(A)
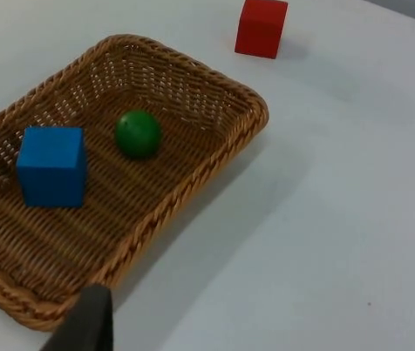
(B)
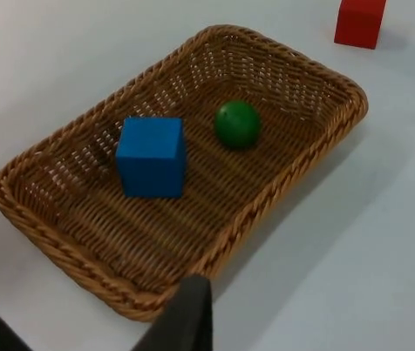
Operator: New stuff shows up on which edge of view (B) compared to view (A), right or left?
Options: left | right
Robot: left
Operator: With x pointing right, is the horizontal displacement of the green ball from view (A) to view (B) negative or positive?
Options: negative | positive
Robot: positive
